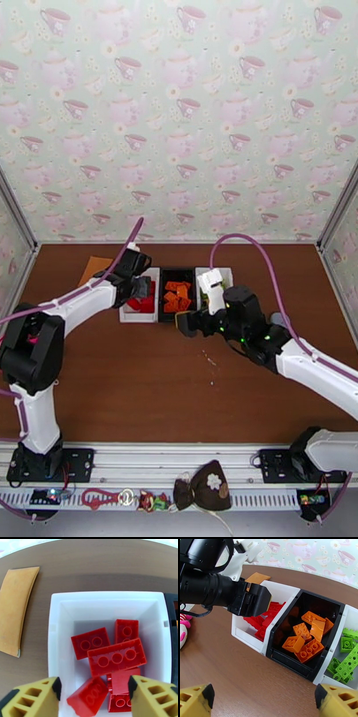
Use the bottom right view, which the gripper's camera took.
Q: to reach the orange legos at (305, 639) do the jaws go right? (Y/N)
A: Y
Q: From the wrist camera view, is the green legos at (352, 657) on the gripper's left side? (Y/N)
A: N
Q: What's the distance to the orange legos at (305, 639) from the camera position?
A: 29.0 centimeters
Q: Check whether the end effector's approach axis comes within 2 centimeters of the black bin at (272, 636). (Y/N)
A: N
